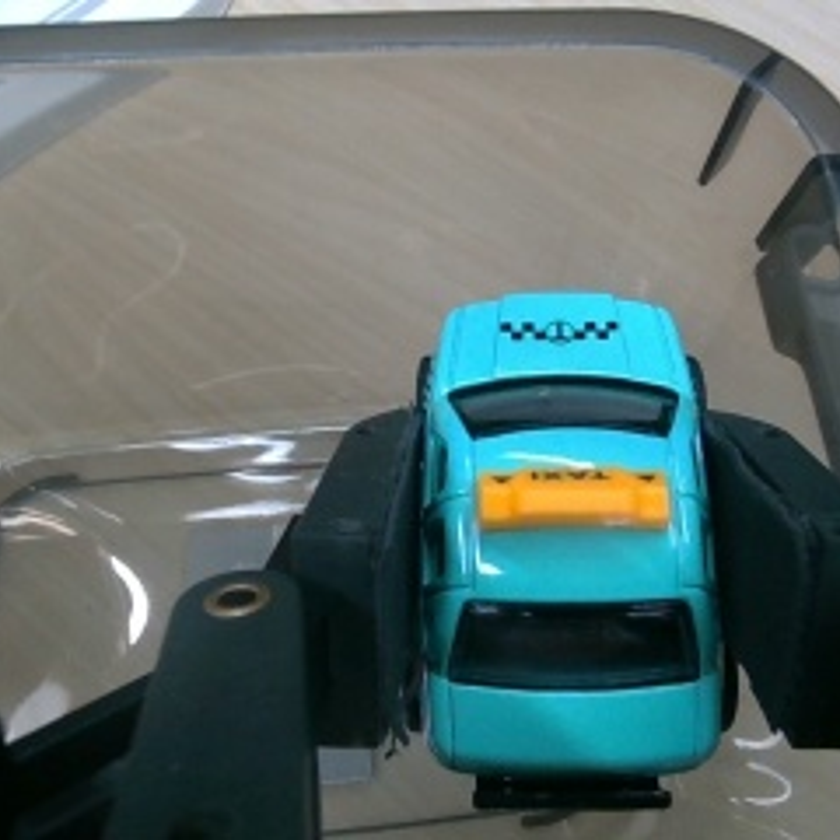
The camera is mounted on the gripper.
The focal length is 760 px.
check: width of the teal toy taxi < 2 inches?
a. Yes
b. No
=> a
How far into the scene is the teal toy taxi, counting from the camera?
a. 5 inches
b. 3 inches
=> b
